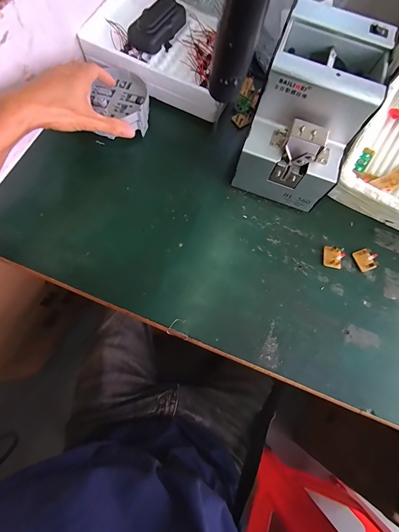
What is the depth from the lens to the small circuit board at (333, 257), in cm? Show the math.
Edge pixels: (333, 246), (333, 268)
True size across the view ≈ 3.1 cm
Size in pixels = 268 - 246 = 22 px
Focal length ≈ 260 px
Depth = focal length * true size / size in pixels = 260 * 3.1 / 22 = 36.6 cm
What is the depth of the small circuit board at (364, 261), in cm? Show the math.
Edge pixels: (356, 264), (377, 254)
True size across the view ≈ 3.3 cm
Size in pixels = sqrt((377 - 356)^2 + (264 - 254)^2) = 23 px
Depth = focal length * true size / size in pixels = 260 * 3.3 / 23 = 37.3 cm
